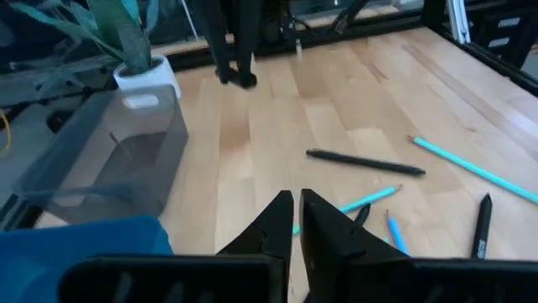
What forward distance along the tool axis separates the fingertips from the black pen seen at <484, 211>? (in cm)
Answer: The gripper's remaining advance to be level with the black pen seen at <484, 211> is 13.8 centimetres.
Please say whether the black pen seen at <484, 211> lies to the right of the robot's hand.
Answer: Yes
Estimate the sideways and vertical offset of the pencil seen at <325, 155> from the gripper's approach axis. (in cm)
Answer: To line the gripper up with the pencil seen at <325, 155> in its own frame, it should move 6.0 centimetres to the right and 6.9 centimetres down.
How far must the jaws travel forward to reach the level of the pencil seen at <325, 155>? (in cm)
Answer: Only counting the approach direction, the pencil seen at <325, 155> is forward of the fingertip plane by 24.1 centimetres.
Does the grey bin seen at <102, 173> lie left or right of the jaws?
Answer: From the hand's current position, the grey bin is to the left.
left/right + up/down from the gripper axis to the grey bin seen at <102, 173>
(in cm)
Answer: The in-plane displacement from the gripper axis to the grey bin seen at <102, 173> amounts to 25.8 centimetres to the left and 10.6 centimetres down.
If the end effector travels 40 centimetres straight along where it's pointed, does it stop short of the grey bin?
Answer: No
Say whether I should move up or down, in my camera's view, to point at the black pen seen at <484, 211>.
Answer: In the wrist camera frame, the gripper points at the black pen seen at <484, 211> by going down.
